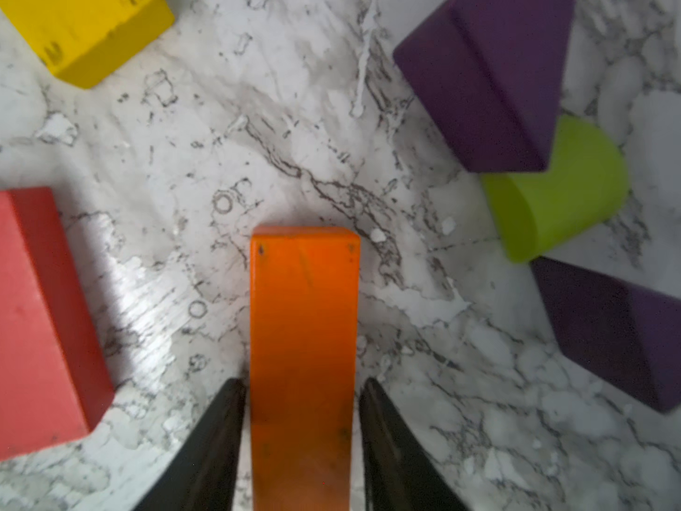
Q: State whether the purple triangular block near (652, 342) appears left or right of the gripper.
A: Right
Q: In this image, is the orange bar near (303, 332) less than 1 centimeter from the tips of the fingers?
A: No
